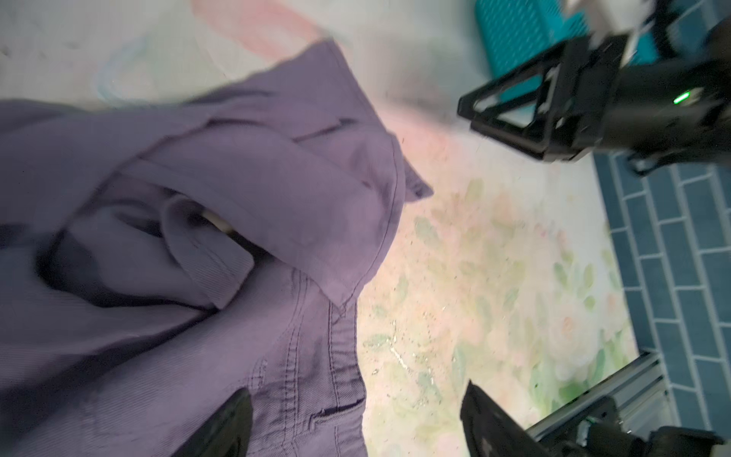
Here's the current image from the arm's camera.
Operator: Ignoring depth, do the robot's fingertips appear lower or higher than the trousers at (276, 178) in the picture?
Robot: lower
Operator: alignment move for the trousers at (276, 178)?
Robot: 7.9 cm to the left, 2.5 cm up
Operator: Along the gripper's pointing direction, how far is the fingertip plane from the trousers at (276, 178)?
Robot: 17.8 cm
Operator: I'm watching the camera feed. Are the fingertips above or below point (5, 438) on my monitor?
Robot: above
